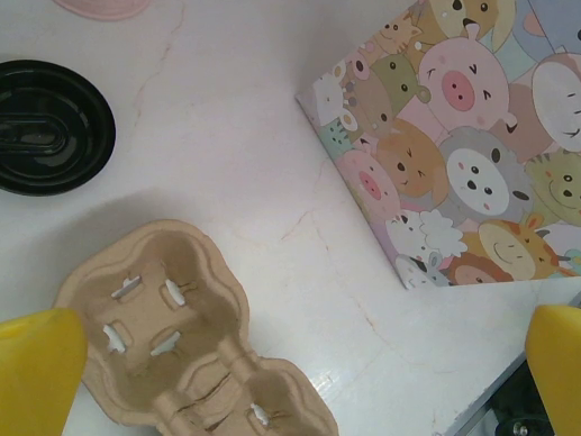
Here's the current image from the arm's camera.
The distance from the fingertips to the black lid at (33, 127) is 11 inches.
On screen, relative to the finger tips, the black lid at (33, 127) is higher.
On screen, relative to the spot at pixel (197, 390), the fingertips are higher.
